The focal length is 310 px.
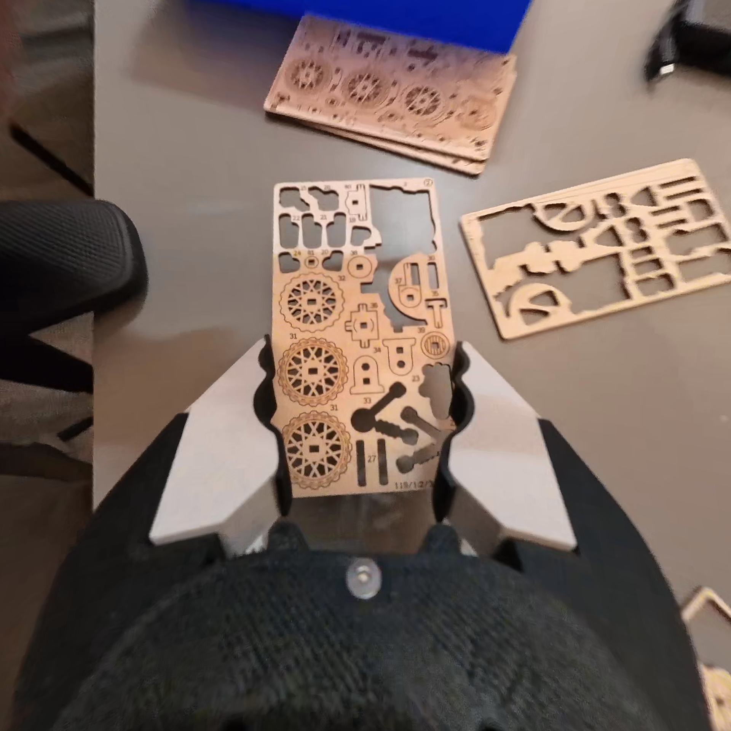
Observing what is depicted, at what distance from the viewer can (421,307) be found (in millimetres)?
156

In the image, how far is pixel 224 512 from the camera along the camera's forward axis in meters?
0.063

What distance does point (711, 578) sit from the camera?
0.548ft

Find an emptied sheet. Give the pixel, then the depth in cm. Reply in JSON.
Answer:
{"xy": [593, 245], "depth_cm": 20.0}

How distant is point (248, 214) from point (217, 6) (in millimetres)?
191

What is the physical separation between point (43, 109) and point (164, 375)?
1.708m

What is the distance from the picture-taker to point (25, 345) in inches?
11.14

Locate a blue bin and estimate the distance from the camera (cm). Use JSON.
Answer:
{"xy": [395, 16], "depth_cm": 22.2}

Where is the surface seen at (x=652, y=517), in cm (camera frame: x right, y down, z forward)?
(16.2, 8.6, 17.3)

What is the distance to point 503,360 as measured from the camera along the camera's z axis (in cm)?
19.3

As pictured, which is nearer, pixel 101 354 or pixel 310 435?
pixel 310 435

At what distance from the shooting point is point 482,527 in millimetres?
66

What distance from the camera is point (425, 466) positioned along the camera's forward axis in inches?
5.48

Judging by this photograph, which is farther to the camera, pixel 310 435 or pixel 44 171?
pixel 44 171

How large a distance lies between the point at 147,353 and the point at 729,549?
361 millimetres

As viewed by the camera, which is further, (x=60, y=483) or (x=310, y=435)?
(x=60, y=483)

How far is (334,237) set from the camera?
168 mm

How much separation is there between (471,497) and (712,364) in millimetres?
228

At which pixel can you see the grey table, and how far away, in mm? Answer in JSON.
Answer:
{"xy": [178, 198], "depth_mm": 219}

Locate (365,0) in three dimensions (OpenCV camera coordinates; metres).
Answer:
(0.000, -0.259, 0.218)
